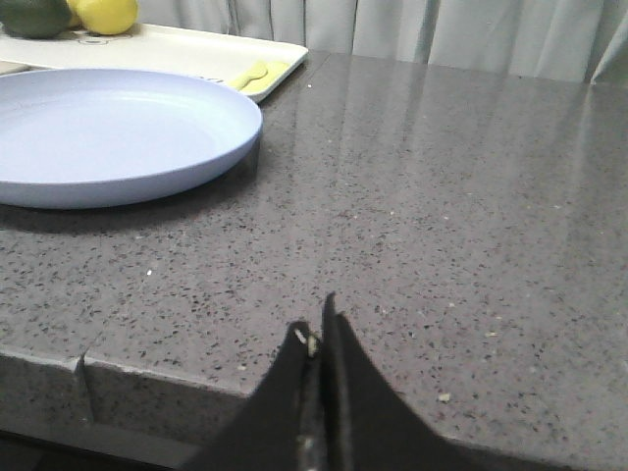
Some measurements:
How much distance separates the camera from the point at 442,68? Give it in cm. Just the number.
69.3

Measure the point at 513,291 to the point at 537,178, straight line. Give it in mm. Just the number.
164

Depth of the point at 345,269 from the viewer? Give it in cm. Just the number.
25.3

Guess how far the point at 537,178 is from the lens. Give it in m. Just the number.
0.378

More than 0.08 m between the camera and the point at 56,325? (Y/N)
Y

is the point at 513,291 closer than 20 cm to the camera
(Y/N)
N

